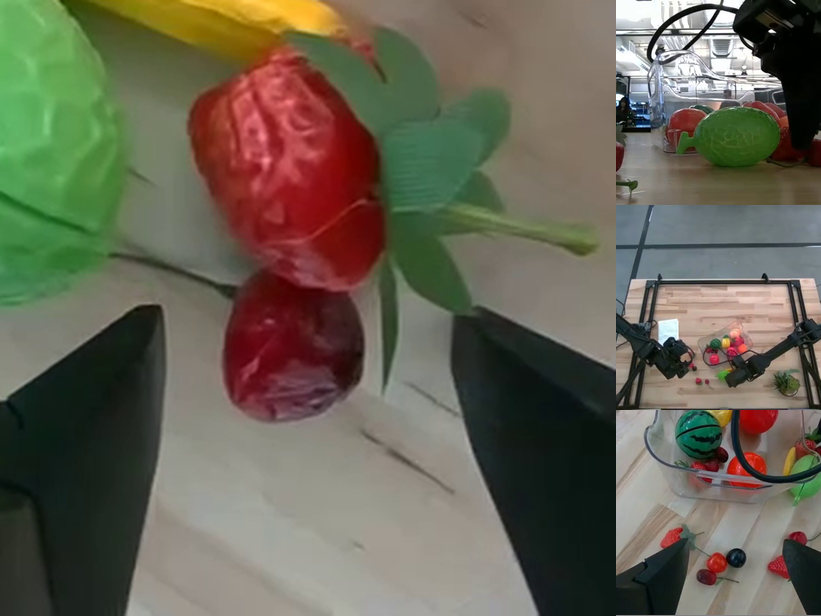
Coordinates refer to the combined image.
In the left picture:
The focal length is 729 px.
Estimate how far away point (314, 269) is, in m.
0.089
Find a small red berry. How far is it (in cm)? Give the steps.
Position in the image: (292, 350)
Edge pixels: (225, 333), (362, 375)
Apparent size = √((362 − 225)² + (375 − 333)²) = 143 px
Actual size ≈ 2.0 cm
Depth = focal length × actual size / apparent size = 729 × 2.0 / 143 = 10.2 cm
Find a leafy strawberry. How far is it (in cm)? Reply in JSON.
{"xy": [296, 170], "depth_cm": 8.2}
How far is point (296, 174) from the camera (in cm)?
8.2
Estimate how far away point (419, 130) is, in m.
0.081
